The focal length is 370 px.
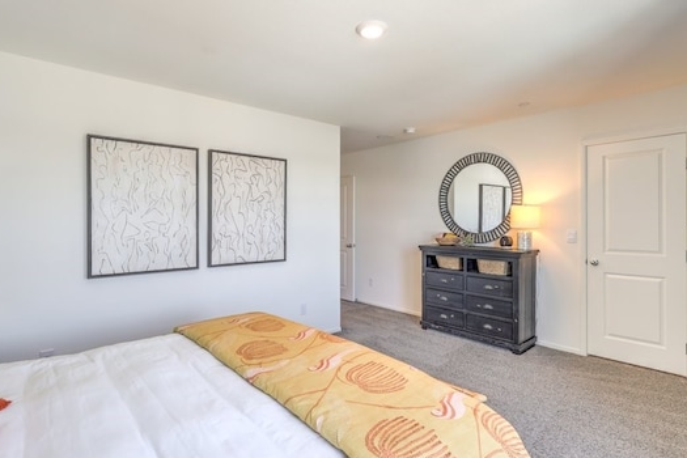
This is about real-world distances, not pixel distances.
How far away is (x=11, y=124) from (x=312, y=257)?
2.69m

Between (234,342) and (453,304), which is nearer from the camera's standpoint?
(234,342)

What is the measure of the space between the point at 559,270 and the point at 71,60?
456 cm

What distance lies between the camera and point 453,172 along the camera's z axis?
183 inches

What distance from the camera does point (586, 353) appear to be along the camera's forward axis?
143 inches

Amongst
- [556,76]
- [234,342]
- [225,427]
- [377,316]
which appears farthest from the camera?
[377,316]

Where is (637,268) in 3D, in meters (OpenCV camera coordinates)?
(2.63, 0.36, 3.38)

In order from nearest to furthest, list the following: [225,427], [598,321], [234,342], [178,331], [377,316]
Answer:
1. [225,427]
2. [234,342]
3. [178,331]
4. [598,321]
5. [377,316]

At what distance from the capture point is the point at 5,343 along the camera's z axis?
2.42 metres

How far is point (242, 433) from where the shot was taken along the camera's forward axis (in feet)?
3.64

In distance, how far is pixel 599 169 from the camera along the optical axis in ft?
11.7

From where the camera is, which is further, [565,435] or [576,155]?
[576,155]

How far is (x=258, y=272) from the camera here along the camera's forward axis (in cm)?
367

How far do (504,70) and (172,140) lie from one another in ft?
8.76

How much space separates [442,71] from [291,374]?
2357mm

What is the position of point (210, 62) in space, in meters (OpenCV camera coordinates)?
(-0.93, -1.16, 2.60)

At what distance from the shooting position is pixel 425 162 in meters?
4.98

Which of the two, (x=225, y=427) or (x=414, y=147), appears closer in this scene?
(x=225, y=427)

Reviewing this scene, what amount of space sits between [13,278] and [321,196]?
2708 mm

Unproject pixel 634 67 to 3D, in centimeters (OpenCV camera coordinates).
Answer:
(209, -116, 275)

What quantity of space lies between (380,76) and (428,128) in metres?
1.83

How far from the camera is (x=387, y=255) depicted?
5.52m

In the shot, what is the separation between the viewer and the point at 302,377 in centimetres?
144
